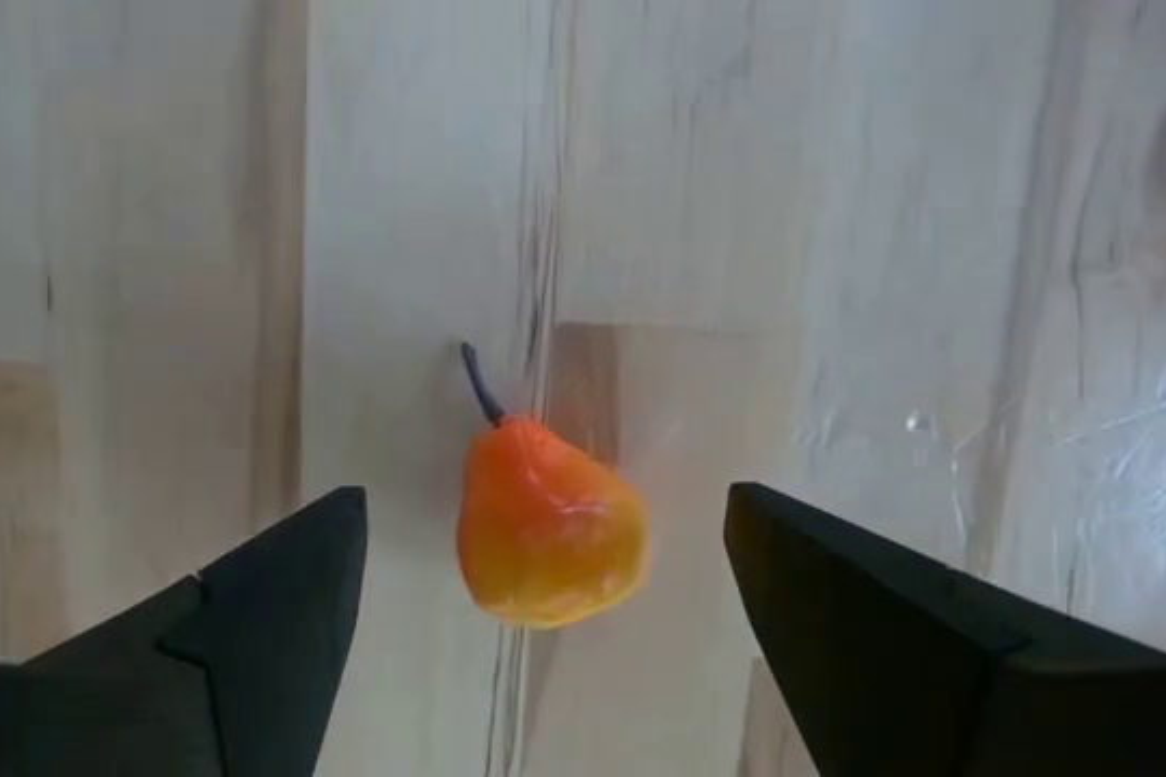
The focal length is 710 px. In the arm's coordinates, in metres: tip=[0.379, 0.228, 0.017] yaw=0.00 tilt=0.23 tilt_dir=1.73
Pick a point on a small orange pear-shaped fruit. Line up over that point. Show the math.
Small orange pear-shaped fruit: pixel (543, 525)
Spot straight below the gripper: (561, 508)
Gap right in the picture ≈ -0.003 m
Gap up in the picture ≈ -0.001 m
Picture right, in the arm's axes = (cos(yaw), sin(yaw)) = (cos(0.00), sin(0.00)) = (1.000, 0.000)
Picture up, in the arm's axes = (-sin(yaw), cos(yaw)) = (0.000, 1.000)
Move = gap right × picture right + gap up × picture up = -0.003 × (1.000, 0.000) + (-0.001) × (0.000, 1.000) = (-0.003, -0.001) m
New position = tip + move = (0.379, 0.228) + (-0.003, -0.001) = (0.376, 0.227) m
Distance to move = √((-0.003)² + (-0.001)²) = 0.003 m
Already lined up (within 0.02 m)? 0.003 < 0.02, so yes
